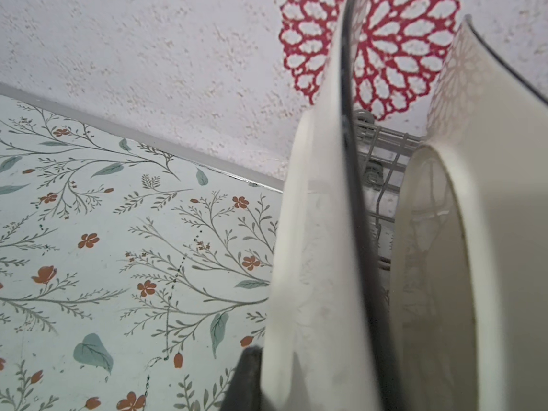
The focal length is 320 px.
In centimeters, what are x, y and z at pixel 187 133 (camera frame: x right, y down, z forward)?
(-11.7, -9.4, 43.8)

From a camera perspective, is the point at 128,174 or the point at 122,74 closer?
the point at 128,174

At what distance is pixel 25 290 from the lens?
0.851 feet

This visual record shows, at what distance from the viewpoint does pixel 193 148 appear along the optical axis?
0.446 metres

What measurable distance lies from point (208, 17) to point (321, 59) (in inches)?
5.13

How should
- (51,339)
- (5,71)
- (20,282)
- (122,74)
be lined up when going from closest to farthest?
(51,339), (20,282), (122,74), (5,71)

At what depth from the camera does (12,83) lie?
18.81 inches

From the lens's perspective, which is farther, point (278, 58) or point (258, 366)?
point (278, 58)

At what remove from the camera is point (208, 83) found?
0.388 meters

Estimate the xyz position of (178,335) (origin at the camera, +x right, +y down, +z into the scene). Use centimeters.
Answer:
(-7.2, 9.1, 25.4)

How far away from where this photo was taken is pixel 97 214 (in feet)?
1.042

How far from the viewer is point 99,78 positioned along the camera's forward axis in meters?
0.430

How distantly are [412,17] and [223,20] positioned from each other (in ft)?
0.629

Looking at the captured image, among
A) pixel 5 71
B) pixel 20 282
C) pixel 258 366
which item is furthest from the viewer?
pixel 5 71

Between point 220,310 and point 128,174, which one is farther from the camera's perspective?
point 128,174

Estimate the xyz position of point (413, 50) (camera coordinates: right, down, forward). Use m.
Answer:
(0.135, -0.141, 0.299)

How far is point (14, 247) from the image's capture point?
0.928 ft

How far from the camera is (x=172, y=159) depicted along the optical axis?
1.285ft

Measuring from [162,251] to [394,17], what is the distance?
296 mm

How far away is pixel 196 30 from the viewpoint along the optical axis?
352 millimetres

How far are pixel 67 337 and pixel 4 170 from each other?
0.206 m

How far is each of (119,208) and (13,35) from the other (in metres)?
0.308

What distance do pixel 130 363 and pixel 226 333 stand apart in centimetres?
6.9
